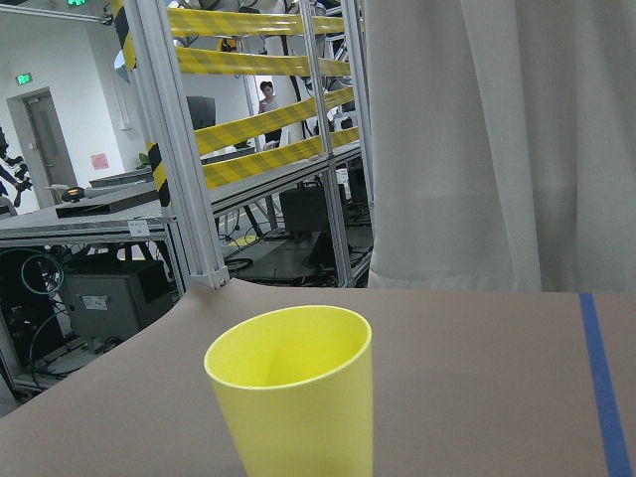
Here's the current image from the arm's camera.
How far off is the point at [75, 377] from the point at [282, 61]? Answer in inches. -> 71.8 inches.
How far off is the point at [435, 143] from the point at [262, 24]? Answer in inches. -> 46.9 inches.
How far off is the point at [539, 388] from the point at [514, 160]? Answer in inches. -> 24.8 inches.
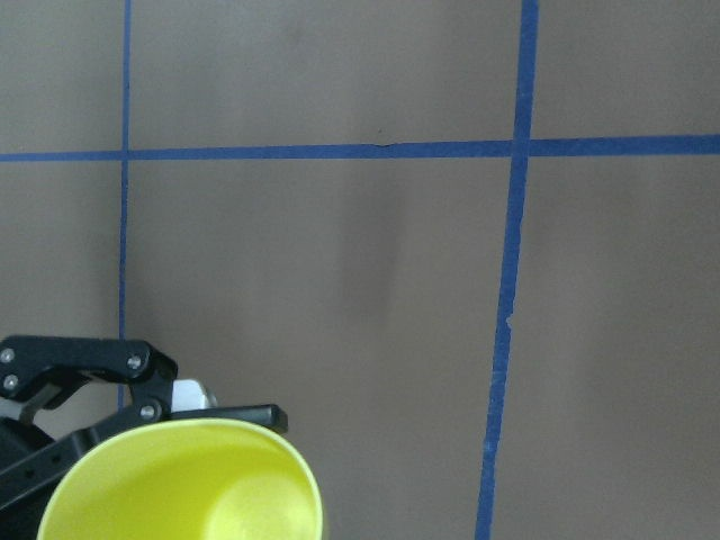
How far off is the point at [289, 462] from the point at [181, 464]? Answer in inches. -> 1.5 inches.
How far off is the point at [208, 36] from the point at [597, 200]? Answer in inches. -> 13.6 inches.
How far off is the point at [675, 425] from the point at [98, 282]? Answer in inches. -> 21.2 inches.
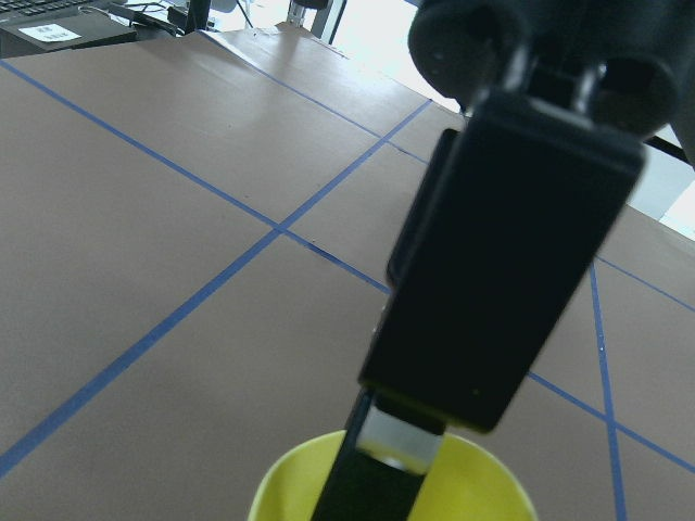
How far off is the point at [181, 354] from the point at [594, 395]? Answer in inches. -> 17.0 inches.
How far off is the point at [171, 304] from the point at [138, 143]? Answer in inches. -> 9.9 inches.
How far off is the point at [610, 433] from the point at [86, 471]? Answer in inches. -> 18.6 inches.
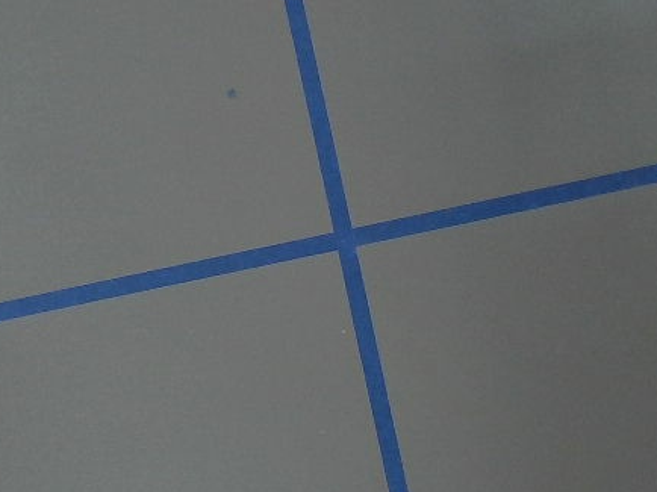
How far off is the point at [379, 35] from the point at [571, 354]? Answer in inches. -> 8.0 inches.
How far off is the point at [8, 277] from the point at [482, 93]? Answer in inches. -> 11.0 inches.
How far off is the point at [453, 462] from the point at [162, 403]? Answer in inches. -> 6.3 inches.
